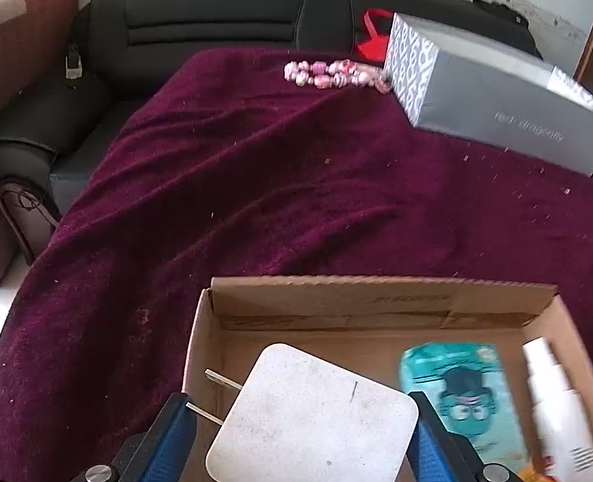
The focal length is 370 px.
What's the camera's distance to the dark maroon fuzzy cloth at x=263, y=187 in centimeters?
about 26.6 cm
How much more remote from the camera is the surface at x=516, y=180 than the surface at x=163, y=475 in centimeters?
about 26.1 cm
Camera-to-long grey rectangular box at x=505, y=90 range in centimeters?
about 32.6 cm
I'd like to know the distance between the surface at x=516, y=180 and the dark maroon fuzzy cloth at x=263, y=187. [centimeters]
about 26.1 cm
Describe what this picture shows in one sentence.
A gripper holds a white, rounded-cornered object over an open cardboard box containing a teal packet and a white bottle, on a surface covered with dark maroon cloth, with a beaded item, a grey box and a black sofa behind.
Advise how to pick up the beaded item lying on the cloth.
Pinch it gently and lift slowly.
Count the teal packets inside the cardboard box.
There is one teal packet in the box.
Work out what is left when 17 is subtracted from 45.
Subtracting 17 from 45 leaves 28.
